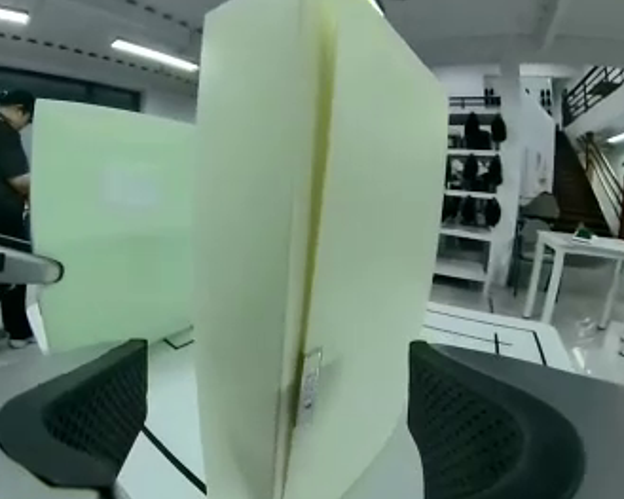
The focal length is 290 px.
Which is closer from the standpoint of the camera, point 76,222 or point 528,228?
point 76,222

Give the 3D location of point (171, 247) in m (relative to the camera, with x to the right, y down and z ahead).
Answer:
(-0.203, 0.001, 0.389)

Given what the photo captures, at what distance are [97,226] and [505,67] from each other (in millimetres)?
4033

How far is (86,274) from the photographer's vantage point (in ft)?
0.950

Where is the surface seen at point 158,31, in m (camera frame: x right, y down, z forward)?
(-1.700, -2.430, 2.363)

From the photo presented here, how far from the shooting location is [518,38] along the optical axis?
246.6cm

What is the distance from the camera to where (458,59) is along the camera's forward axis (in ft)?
9.464

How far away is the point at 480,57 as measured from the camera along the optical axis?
108.79 inches

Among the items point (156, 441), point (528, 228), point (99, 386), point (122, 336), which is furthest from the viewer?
point (528, 228)

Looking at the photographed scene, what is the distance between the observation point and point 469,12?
7.198ft

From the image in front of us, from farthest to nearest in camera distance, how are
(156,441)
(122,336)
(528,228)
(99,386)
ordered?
(528,228), (122,336), (156,441), (99,386)

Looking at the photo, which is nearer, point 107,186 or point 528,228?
point 107,186

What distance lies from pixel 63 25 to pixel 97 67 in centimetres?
124.0

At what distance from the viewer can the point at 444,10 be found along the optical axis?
2.229 meters

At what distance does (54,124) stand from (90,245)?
0.149 meters

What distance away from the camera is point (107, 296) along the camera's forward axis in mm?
318

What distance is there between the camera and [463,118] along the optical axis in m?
2.648

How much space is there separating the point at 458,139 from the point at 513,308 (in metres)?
1.760

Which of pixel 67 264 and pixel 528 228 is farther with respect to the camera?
pixel 528 228

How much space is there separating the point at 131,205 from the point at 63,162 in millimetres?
102

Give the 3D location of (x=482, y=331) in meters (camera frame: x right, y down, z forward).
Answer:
(0.316, 0.157, 0.503)

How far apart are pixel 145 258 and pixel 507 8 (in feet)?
11.832

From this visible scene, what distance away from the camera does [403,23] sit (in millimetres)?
2597
